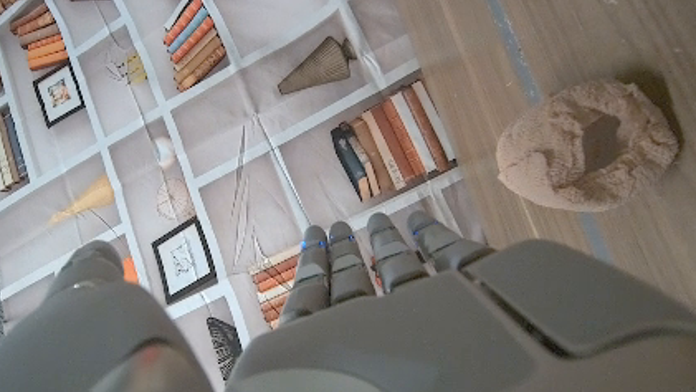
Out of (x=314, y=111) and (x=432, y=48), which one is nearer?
(x=432, y=48)

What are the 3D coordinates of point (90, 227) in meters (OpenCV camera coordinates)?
(-0.468, 0.052, 0.609)

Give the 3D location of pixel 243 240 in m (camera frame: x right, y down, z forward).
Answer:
(-0.171, 0.066, 0.577)

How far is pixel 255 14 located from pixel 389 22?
231 millimetres

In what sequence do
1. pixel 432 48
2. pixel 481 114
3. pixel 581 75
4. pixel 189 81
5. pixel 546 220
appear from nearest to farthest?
pixel 581 75, pixel 546 220, pixel 481 114, pixel 432 48, pixel 189 81

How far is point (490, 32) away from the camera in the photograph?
347mm

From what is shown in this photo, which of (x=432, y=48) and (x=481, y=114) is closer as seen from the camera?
(x=481, y=114)

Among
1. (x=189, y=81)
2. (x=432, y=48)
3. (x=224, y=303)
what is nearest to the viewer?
(x=432, y=48)

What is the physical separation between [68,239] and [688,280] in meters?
0.79

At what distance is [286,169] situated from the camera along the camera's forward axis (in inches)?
23.16

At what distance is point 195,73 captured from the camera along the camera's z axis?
63.2 cm

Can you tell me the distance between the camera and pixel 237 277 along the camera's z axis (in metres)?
0.57

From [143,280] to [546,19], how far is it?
0.62 meters

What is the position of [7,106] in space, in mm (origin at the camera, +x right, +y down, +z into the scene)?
(-696, -169, 669)

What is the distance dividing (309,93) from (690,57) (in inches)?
18.81

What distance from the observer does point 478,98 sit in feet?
1.37

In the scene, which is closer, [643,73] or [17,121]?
[643,73]

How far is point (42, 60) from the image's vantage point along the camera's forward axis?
0.68m

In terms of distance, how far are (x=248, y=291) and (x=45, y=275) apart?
398mm

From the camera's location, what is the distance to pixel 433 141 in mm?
573

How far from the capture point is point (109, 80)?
65.0 cm

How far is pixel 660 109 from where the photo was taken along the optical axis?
8.10 inches

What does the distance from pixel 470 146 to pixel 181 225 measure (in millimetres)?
456
